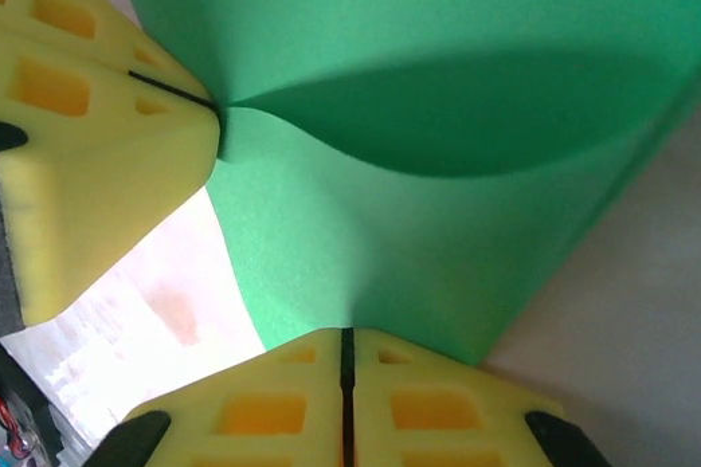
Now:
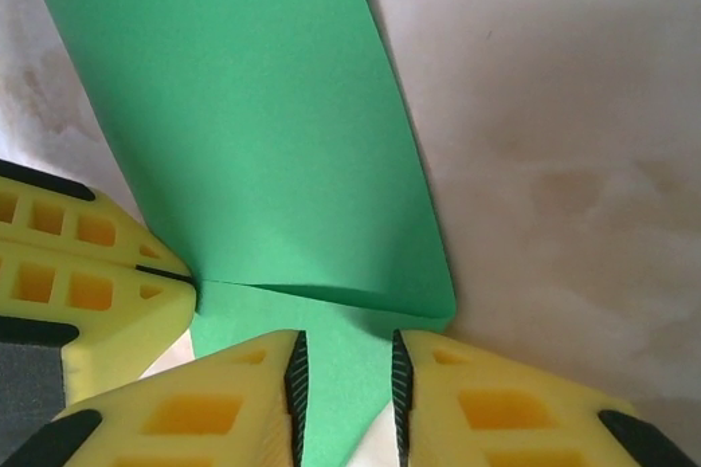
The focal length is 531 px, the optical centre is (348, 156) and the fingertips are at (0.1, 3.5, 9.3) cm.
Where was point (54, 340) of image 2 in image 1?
out of view
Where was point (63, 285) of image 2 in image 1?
[3, 69]
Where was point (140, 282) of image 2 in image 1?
[134, 92]
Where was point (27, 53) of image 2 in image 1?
out of view
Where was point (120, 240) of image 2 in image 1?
[102, 35]
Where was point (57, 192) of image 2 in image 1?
out of view
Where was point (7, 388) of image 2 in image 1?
out of view
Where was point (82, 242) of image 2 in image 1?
[41, 23]
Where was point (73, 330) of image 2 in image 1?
[17, 134]
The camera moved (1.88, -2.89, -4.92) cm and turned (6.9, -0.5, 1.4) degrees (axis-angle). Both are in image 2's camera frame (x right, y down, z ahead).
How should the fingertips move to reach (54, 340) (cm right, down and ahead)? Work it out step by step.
Same point in image 1: out of view, so can't triangulate
Depth by eye: about 10.5 cm
Right of the camera = (x - centre x) * depth / focal length = (54 - 348) * 10.5 / 531 = -5.8 cm
Down from the camera = (y - centre y) * depth / focal length = (340 - 156) * 10.5 / 531 = 3.6 cm
From the fingertips = (right, down, depth) - fingertips = (-5.8, 3.6, 10.5) - (0.1, 3.5, 9.3) = (-5.9, 0.1, 1.2) cm
Between the fingers? no
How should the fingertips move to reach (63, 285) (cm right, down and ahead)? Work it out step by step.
Same point in image 1: (3, 69)
Lens distortion: small
Without the rotation = (3, 69) rotated by (-6.9, 0.5, -1.4) degrees = (12, 142)
Disparity in y = 142 - 285 = -143 px
Pixels from centre = 142 - 156 = -14 px
Depth = (focal length * move down - pixels from centre * move ahead) / disparity = (531 * (-2.89) - (-14) * (-4.92)) / (-143) = (-1534.59 - 68.88) / (-143) = -1603.47 / (-143) = 11.2 cm
Right of the camera = (x - centre x) * depth / focal length = (63 - 348) * 11.2 / 531 = -6.0 cm
Down from the camera = (y - centre y) * depth / focal length = (285 - 156) * 11.2 / 531 = 2.7 cm
From the fingertips = (right, down, depth) - fingertips = (-6.0, 2.7, 11.2) - (0.1, 3.5, 9.3) = (-6.1, -0.8, 1.9) cm
Between the fingers? no
